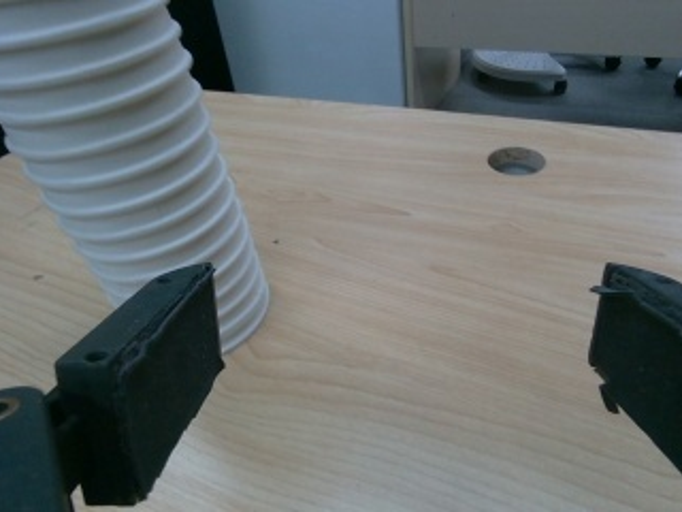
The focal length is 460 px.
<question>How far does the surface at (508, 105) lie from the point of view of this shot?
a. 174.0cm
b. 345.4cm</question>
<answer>a</answer>
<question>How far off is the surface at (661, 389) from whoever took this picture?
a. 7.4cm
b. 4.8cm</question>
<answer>a</answer>
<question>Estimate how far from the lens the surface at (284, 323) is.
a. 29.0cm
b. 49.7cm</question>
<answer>a</answer>
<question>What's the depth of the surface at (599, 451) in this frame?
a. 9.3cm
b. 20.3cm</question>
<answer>b</answer>
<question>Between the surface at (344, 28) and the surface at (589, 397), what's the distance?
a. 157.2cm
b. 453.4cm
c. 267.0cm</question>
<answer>a</answer>
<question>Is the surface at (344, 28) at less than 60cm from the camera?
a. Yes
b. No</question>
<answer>b</answer>
